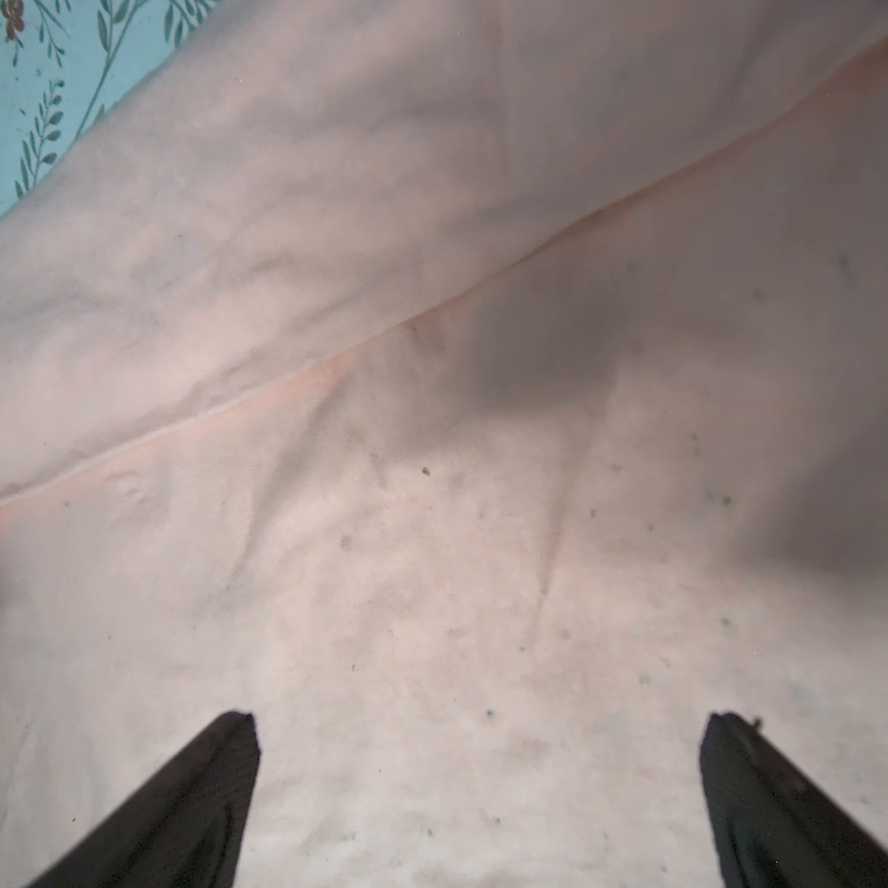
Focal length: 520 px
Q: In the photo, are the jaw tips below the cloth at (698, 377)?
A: Yep
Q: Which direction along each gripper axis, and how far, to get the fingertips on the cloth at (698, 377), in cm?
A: Right by 5.1 centimetres / up by 4.8 centimetres / forward by 5.0 centimetres
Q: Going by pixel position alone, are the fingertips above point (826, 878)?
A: Yep
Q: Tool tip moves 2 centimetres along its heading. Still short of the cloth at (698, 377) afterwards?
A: Yep
